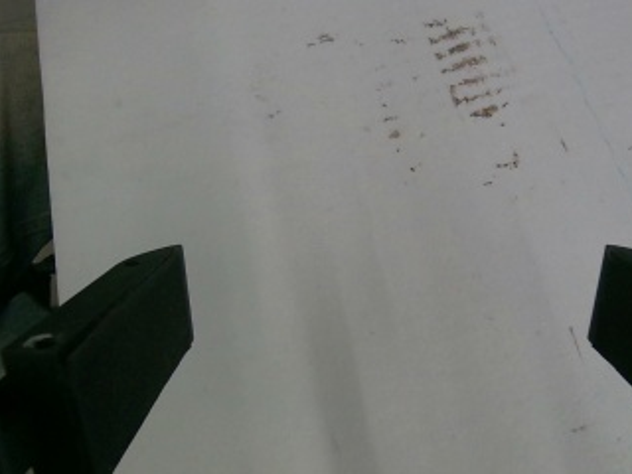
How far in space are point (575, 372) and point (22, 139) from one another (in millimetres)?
467

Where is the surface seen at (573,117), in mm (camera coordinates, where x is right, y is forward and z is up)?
(147, 233, 68)

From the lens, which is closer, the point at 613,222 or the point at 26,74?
the point at 613,222

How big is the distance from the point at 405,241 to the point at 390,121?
0.231ft

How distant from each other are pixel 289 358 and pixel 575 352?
13.8cm

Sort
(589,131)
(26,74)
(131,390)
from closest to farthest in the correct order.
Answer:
(131,390)
(589,131)
(26,74)

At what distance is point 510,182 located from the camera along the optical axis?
8.80 inches

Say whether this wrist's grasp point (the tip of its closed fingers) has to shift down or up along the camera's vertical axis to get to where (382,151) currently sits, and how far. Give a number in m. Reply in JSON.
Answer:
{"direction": "up", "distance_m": 0.053}

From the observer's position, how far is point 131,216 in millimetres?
229

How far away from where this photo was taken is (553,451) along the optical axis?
185 millimetres

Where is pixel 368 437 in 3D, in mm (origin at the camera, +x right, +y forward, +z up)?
(24, 192, -90)

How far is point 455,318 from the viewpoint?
20.5 cm

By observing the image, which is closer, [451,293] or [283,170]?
[451,293]

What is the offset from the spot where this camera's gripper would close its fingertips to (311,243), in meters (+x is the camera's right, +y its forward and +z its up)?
(-0.020, 0.108, 0.003)

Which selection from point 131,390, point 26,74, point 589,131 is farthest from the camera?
point 26,74

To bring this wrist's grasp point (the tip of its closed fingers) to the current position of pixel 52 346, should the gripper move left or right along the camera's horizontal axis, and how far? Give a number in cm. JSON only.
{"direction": "left", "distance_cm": 5.5}

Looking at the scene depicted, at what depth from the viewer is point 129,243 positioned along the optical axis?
225 millimetres

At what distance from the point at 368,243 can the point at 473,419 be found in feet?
0.315

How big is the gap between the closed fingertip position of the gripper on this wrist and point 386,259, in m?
0.106

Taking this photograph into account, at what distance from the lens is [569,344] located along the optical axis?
0.649ft

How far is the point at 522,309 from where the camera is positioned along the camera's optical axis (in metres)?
0.204

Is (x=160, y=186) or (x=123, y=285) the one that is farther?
(x=160, y=186)

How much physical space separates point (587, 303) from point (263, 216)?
0.169 meters

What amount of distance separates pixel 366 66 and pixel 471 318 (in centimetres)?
15.4

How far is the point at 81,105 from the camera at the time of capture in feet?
0.818

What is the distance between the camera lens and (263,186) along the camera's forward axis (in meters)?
0.230

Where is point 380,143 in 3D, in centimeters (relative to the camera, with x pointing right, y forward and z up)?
(3.6, 23.4, 5.2)
